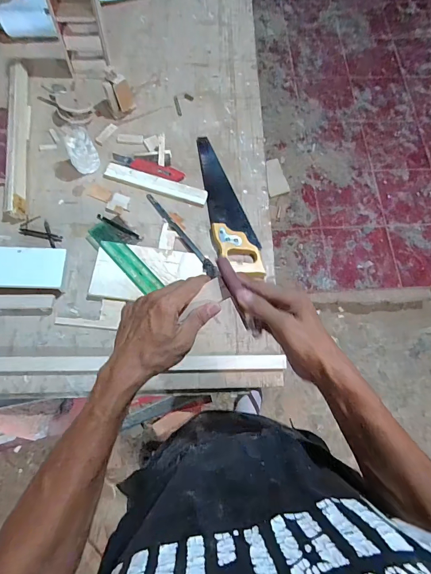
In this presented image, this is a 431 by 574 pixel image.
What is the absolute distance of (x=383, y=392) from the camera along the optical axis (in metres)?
1.380

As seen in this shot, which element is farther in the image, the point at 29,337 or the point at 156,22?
the point at 156,22

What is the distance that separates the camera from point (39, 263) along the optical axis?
71.7cm

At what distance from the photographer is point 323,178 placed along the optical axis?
5.304ft

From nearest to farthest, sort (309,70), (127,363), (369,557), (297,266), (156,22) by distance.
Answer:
(369,557)
(127,363)
(156,22)
(297,266)
(309,70)

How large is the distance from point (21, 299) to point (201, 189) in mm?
491

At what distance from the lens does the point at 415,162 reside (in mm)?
1701

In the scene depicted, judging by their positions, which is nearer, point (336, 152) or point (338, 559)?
point (338, 559)

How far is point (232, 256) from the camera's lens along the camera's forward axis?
0.787 meters

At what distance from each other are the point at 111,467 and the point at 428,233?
1684 millimetres

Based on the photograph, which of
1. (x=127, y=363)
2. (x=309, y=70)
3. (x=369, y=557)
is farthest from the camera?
(x=309, y=70)

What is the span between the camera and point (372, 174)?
5.473 feet

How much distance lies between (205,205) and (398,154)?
1389 mm

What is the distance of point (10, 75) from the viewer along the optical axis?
914 mm

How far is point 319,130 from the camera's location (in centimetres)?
173.5

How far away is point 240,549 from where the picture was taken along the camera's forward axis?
23.1 cm

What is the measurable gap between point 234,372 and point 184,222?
0.375 m

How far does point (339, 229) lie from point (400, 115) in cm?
83.8

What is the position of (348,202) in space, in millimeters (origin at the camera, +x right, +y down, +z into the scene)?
(626, -399, 1572)

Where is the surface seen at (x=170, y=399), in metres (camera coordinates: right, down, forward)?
(-0.111, 0.282, 0.834)

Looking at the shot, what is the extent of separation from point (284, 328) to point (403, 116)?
1.968m

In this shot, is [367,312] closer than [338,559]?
No

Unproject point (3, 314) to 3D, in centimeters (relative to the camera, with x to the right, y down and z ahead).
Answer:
(-45.5, 6.0, 71.8)
